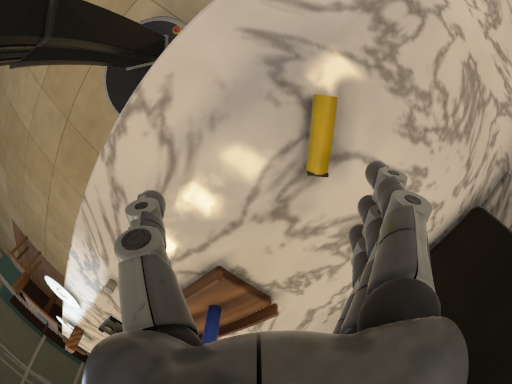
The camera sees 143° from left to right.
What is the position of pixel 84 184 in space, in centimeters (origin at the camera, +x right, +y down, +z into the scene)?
(-148.4, -6.5, 134.6)

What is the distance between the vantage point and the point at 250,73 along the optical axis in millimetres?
194

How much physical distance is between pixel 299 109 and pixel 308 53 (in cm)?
6.5

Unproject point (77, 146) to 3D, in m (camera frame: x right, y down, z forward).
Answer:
(-1.444, -0.368, 1.193)

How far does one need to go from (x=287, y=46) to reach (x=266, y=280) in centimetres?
34.4

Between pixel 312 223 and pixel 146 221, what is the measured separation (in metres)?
0.221

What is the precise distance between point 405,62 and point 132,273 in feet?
1.070

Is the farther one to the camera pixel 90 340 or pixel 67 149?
pixel 67 149

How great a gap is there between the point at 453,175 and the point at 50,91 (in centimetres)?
234.9

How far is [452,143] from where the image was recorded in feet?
0.698

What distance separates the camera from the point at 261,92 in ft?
0.666

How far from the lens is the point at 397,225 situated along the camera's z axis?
2.55 inches

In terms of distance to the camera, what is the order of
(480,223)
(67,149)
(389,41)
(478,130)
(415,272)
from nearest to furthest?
(415,272), (389,41), (478,130), (480,223), (67,149)

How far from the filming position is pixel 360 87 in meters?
0.194

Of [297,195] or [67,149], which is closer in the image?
[297,195]

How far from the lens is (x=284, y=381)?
0.019 m

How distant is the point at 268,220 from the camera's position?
27.5cm

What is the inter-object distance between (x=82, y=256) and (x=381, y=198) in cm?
54.5

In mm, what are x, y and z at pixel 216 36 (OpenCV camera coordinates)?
(-42, -167, 174)

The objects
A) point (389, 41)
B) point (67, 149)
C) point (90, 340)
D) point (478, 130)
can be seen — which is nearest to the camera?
point (389, 41)

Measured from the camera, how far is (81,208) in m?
0.277

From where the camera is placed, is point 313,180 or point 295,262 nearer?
point 313,180

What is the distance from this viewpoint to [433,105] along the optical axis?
192 millimetres
